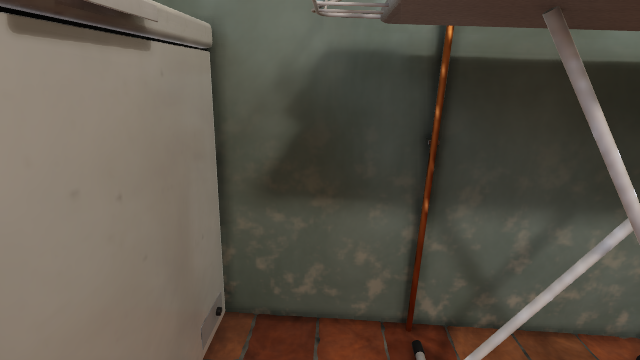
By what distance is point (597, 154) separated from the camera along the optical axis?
0.873 m

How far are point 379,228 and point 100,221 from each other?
70.4 centimetres

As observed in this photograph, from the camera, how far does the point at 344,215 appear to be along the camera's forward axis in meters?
0.960

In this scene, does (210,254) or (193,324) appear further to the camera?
(210,254)

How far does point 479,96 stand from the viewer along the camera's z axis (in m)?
0.845

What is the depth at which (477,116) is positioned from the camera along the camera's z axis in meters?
0.859

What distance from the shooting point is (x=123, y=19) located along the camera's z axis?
0.467 meters

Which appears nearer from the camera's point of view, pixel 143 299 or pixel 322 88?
pixel 143 299

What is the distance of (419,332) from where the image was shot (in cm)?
102.0

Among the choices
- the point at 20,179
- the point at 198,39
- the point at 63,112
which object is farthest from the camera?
the point at 198,39

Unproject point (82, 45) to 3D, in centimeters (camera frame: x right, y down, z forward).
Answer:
(-28.4, -16.1, 39.9)

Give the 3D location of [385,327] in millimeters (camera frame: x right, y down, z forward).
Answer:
(203, 458, 1036)

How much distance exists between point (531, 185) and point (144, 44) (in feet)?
3.150

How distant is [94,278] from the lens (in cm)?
43.8

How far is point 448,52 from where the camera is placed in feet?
2.566

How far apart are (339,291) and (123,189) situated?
2.389ft

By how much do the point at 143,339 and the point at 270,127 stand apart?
0.552 metres

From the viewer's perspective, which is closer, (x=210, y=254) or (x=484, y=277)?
(x=210, y=254)

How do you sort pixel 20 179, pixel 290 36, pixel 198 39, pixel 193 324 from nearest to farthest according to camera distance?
1. pixel 20 179
2. pixel 198 39
3. pixel 193 324
4. pixel 290 36

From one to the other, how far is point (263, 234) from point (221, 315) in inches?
10.44

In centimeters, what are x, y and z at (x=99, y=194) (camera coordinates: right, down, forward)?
(-29.1, 1.9, 44.0)

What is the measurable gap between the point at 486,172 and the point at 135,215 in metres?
0.834

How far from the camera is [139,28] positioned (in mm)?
508
